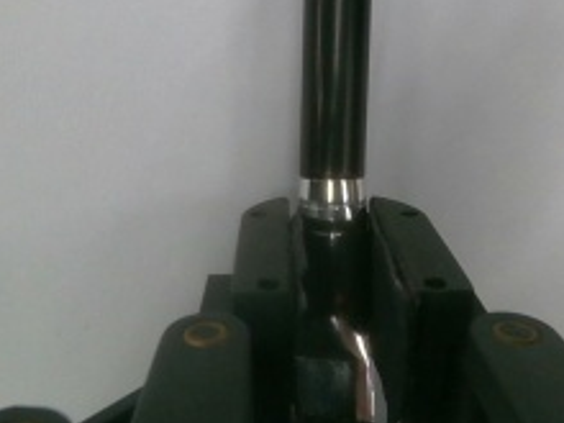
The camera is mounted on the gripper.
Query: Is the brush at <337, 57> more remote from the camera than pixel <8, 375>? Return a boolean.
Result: False
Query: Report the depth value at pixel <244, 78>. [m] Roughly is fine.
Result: 0.11 metres
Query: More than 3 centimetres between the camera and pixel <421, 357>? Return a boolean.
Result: True
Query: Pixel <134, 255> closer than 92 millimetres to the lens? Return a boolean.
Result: False
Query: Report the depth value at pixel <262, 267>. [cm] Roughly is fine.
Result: 8 centimetres
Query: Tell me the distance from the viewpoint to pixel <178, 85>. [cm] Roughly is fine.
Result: 11 centimetres
